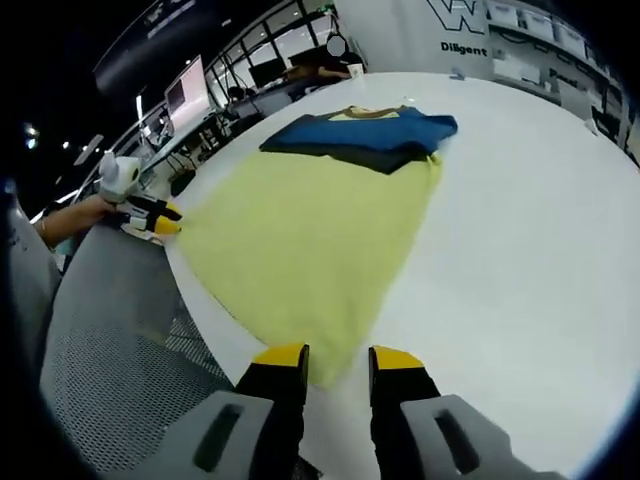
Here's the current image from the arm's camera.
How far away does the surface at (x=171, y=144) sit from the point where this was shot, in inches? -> 19.5 inches
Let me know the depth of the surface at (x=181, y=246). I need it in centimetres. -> 27.7 centimetres
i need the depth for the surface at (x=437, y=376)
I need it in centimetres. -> 9.9 centimetres
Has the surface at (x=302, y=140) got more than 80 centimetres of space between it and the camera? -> Nope
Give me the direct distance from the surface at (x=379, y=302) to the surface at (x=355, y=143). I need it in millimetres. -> 231 millimetres
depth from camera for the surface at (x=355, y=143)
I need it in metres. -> 0.273 metres
